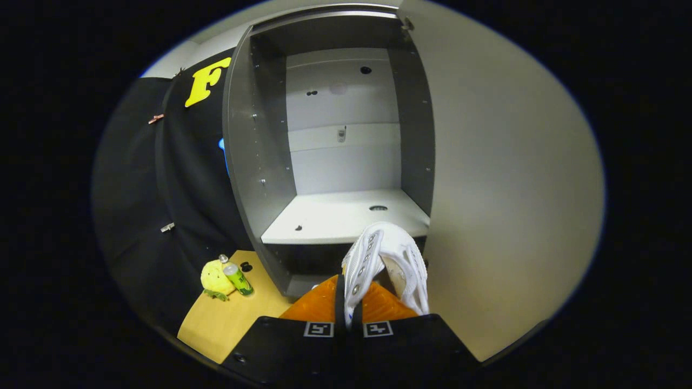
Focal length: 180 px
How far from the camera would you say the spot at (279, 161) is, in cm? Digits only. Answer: 43
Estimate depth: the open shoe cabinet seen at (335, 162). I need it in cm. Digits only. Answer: 51
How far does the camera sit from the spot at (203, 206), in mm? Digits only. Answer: 632
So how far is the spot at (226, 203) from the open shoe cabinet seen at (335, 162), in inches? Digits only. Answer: 22
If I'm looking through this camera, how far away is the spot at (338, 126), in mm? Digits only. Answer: 466
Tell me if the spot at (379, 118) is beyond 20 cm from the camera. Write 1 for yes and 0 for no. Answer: 1
